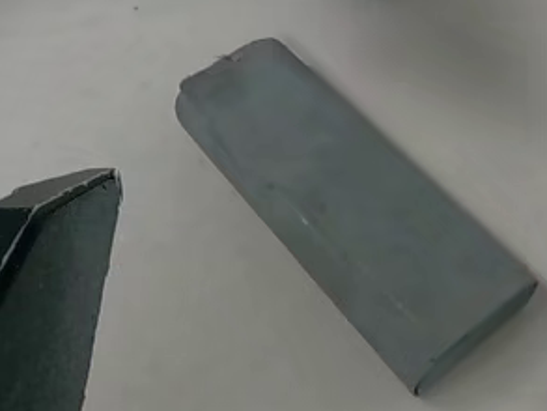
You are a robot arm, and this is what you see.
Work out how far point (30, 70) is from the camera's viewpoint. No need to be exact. 36 cm
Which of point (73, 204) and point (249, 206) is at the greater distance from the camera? point (249, 206)
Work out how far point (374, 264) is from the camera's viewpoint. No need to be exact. 26 cm
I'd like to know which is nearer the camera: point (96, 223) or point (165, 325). point (96, 223)
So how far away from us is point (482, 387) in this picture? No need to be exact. 26 cm
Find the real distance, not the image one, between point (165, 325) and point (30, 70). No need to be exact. 15 cm
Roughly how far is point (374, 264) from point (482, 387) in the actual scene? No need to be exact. 6 cm
